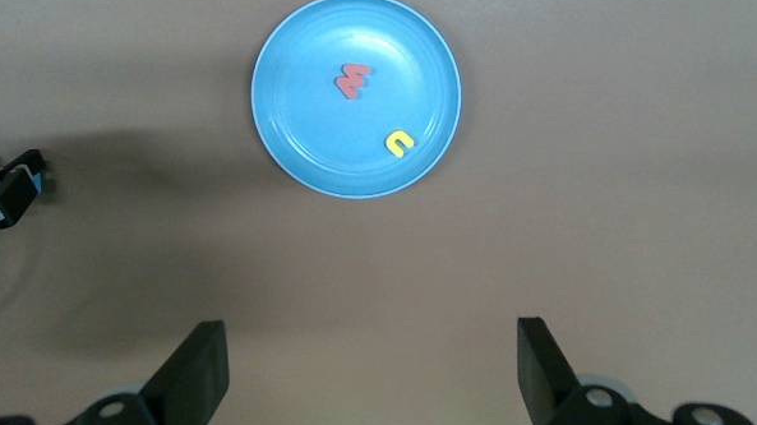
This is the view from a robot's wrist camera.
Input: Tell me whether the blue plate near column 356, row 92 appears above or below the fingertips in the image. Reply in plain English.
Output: The blue plate near column 356, row 92 appears above the fingertips in the image.
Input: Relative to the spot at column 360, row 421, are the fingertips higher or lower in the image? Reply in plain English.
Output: In the image, the fingertips appear higher than the spot at column 360, row 421.
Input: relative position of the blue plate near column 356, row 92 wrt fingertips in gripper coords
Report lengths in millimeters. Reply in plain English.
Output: You'd move 34 mm to the left, 74 mm up and 331 mm forward.
